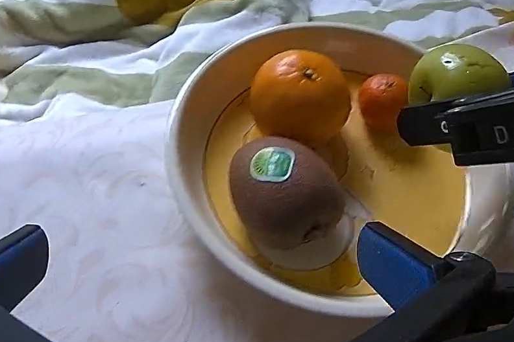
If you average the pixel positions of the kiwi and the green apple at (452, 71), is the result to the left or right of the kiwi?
Right.

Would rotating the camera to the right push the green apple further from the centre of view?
No.

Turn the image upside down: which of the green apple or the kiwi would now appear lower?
The green apple.

